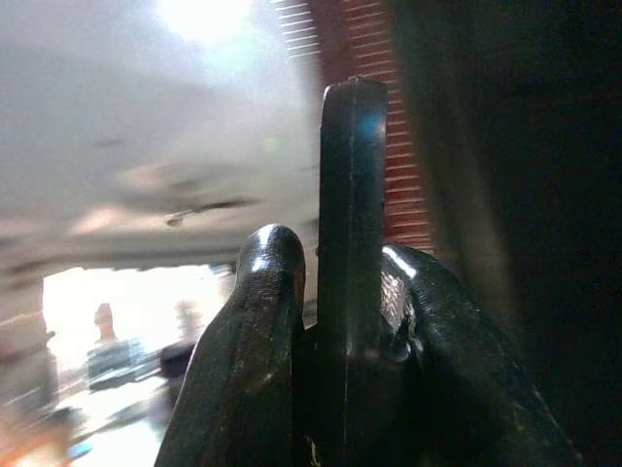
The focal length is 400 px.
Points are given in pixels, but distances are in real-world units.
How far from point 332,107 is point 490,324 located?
46 millimetres

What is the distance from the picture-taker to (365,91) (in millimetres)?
71

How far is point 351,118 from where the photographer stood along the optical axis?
0.07 metres

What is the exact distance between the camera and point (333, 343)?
0.218ft

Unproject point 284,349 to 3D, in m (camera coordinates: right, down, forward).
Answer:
(-0.005, 0.018, 0.061)

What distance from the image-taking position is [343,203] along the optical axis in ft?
0.23

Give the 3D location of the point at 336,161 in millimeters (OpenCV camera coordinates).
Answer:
(4, -13, 70)

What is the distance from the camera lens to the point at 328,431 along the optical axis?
0.216 ft

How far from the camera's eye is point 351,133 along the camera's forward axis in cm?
6.9

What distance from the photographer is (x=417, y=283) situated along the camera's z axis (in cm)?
7.2

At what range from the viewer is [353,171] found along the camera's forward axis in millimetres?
69

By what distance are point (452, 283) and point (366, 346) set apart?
20 millimetres

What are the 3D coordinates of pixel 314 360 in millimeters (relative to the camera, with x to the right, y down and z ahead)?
(0, 22, 68)

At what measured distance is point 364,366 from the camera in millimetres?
64

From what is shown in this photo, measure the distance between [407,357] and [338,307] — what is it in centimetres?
1.4

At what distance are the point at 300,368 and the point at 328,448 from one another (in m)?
0.01

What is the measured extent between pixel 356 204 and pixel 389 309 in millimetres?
24
